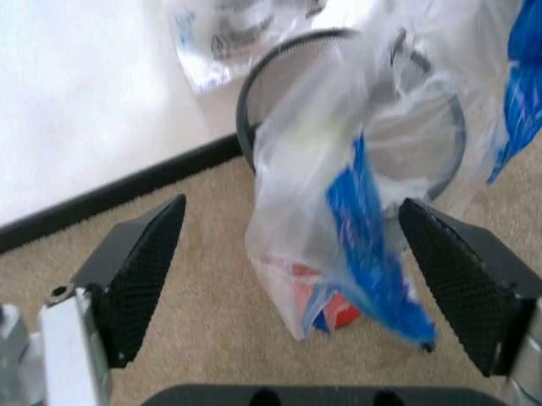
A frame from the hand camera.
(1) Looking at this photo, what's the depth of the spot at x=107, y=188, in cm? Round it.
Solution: Approximately 57 centimeters.
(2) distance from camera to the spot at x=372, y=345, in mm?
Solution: Approximately 435 millimeters.
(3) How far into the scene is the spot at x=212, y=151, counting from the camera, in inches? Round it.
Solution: Approximately 24 inches.
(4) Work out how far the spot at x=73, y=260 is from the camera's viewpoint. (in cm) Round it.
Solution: Approximately 55 centimeters.
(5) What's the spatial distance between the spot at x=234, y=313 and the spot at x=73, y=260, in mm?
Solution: Approximately 344 millimeters.
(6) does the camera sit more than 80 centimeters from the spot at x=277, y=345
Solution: No.
